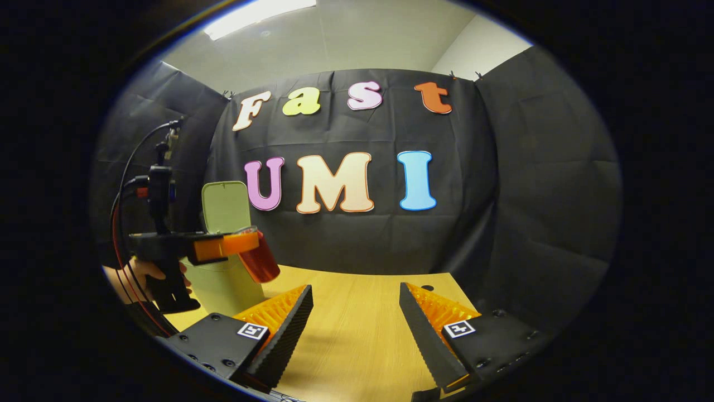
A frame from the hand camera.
The desktop at <357, 312> is how far from the camera? Use cm.
46.8

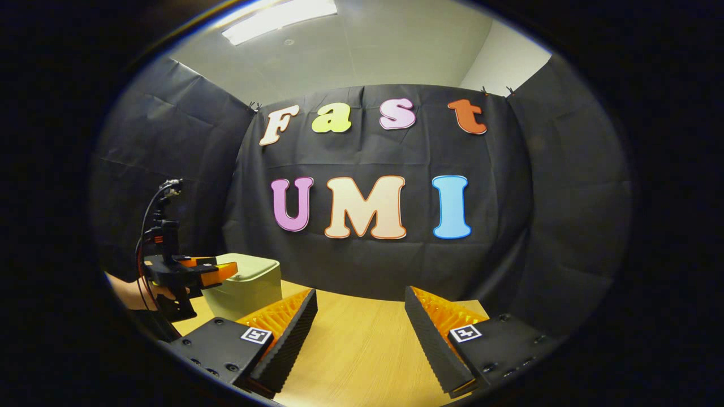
The spot at <239, 163> is how far from the camera? Use cm.
101.6

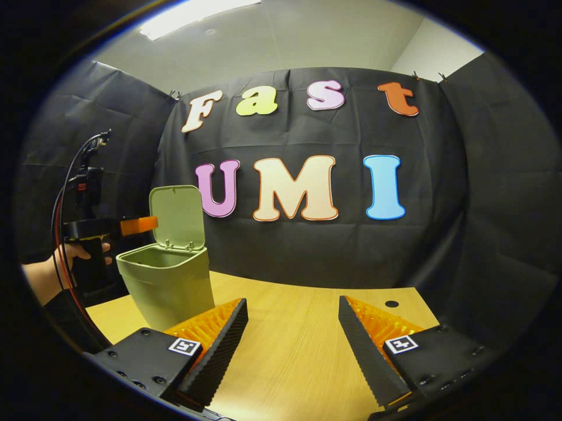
The bin at <168, 287> is how far from the camera? Use cm.
31.4

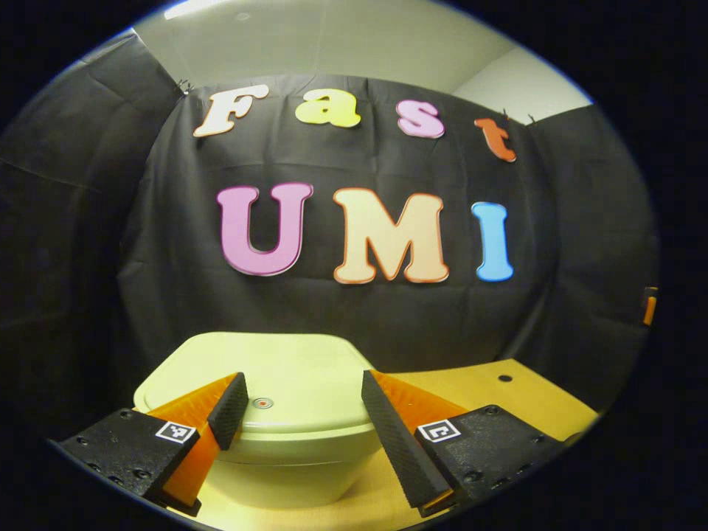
The spot at <263, 169> is how far from the camera? Use cm.
62.1

